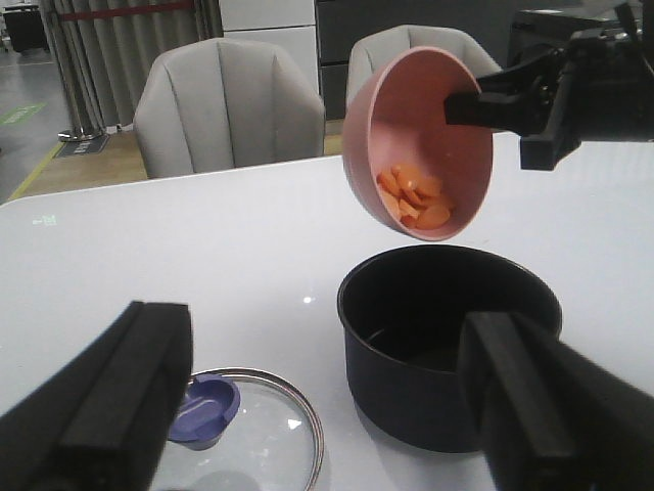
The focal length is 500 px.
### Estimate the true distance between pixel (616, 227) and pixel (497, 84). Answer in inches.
15.8 in

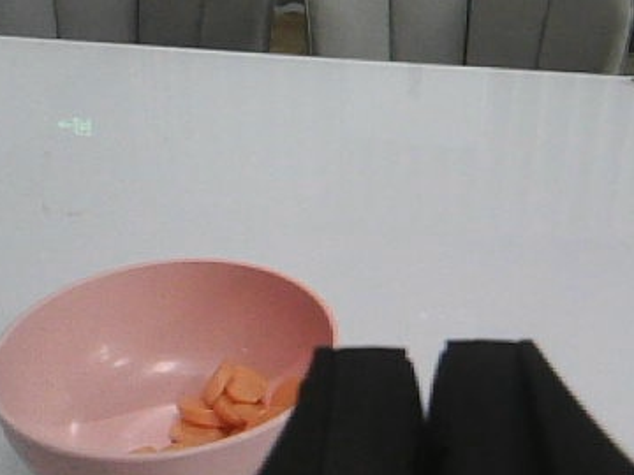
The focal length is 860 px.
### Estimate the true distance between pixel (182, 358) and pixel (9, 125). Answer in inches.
15.5 in

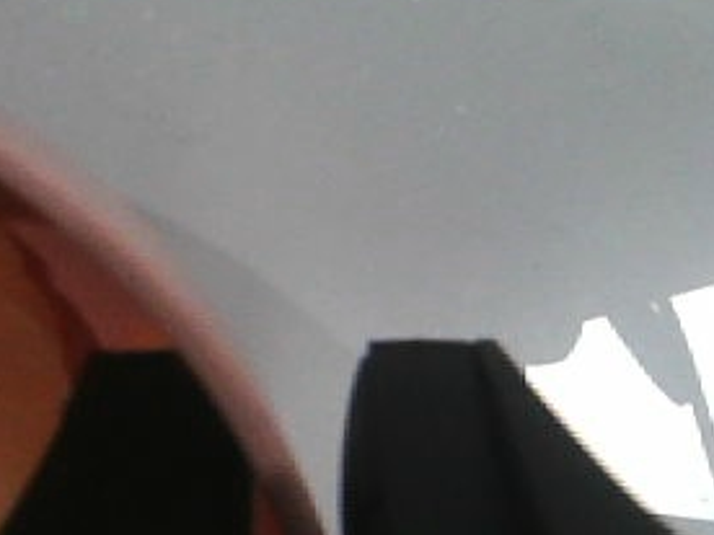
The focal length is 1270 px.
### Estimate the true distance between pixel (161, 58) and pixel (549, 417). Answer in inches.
2.8 in

